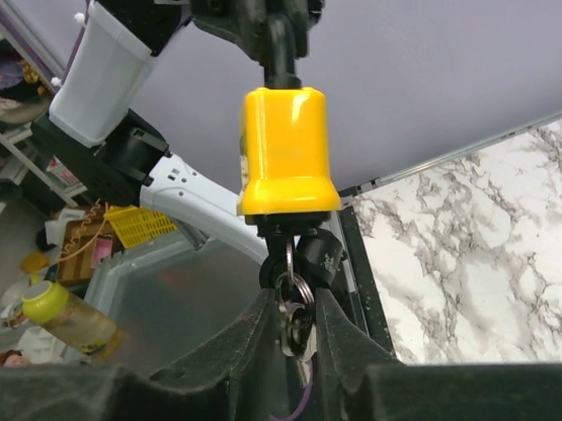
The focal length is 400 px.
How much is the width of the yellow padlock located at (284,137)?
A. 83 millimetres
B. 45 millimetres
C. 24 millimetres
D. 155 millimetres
C.
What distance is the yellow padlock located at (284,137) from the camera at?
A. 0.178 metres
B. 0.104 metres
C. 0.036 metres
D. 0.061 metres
B.
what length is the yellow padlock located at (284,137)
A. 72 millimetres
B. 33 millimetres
B.
